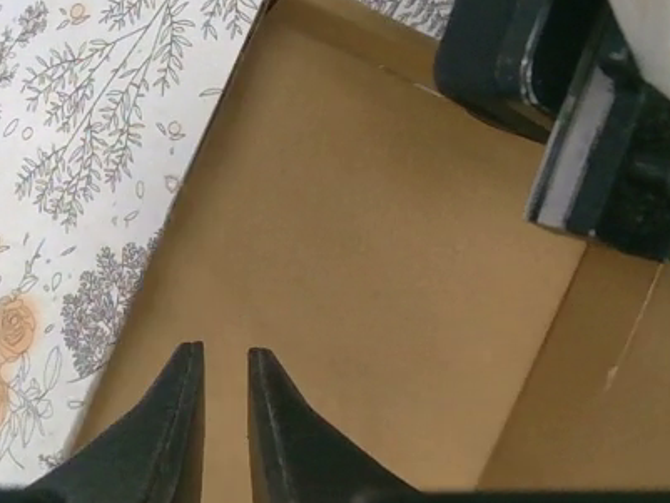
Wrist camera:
Q1. How far would I have to move to get from the surface at column 662, row 177 to the surface at column 176, row 94 in a straight line in inches?
A1. 9.8 inches.

Q2. Could you estimate how far the surface at column 477, row 169 is from the camera in inches?
A2. 8.9 inches.

Q3. i need the depth for the surface at column 304, row 161
(in inches)
A3. 8.3 inches.

